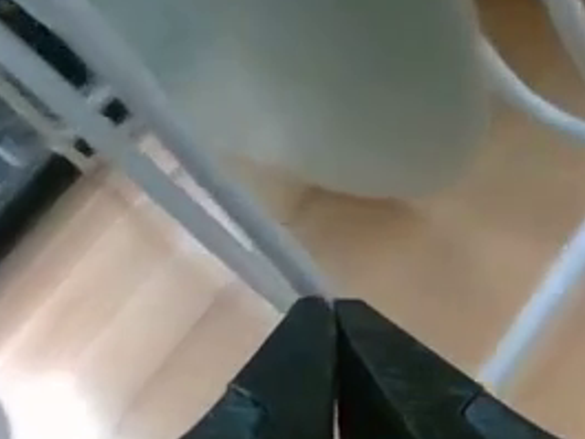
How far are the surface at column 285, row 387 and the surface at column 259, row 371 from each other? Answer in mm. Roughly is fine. about 5 mm
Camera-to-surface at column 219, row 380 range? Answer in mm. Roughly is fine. about 213 mm
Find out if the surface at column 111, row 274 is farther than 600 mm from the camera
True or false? false
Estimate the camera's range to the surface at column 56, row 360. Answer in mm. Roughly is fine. about 261 mm
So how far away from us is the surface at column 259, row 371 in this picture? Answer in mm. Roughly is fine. about 79 mm
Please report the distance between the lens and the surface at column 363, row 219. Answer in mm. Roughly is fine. about 219 mm
